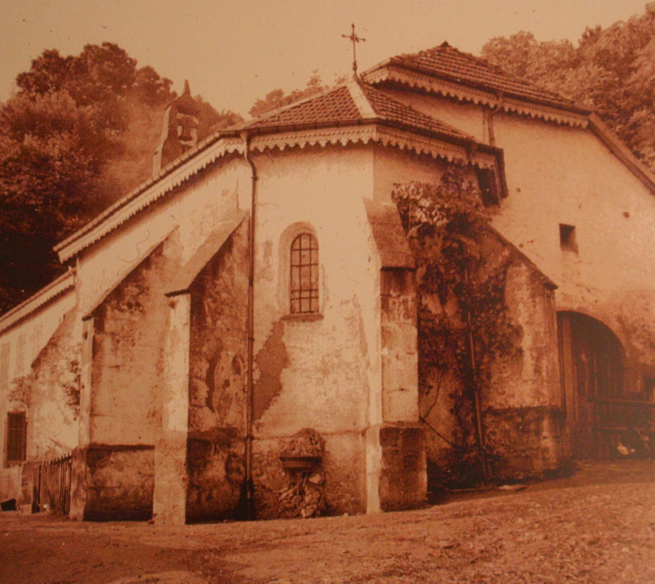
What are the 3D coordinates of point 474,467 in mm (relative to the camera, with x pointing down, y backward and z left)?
(3508, -15906, -2940)

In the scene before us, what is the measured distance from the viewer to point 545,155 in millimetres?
21438

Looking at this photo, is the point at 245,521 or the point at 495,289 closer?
the point at 245,521

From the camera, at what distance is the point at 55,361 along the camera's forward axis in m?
23.1

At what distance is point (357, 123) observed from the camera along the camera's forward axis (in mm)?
15375

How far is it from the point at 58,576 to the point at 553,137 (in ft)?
56.2

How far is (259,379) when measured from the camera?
15289mm

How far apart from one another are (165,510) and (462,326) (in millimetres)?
6879

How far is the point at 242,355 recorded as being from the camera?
15297 mm

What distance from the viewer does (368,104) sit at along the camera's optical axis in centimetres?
1612

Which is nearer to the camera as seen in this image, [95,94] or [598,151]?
[598,151]

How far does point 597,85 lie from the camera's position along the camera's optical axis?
23328mm

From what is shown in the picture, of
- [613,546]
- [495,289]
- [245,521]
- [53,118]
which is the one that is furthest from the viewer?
[53,118]

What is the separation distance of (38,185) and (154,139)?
9.44 metres

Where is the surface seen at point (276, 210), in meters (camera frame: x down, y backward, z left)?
(-1.65, -16.03, 1.03)

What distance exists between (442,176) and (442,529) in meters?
8.27

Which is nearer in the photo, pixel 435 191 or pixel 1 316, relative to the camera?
pixel 435 191

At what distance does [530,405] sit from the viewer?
1609 centimetres

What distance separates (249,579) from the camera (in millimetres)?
8758

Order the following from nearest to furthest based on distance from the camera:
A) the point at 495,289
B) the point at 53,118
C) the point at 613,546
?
the point at 613,546 < the point at 495,289 < the point at 53,118

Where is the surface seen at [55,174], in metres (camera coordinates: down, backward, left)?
(-3.74, -25.48, 8.68)

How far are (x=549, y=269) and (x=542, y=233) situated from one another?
0.97m

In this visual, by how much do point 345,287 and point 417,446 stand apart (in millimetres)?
3431
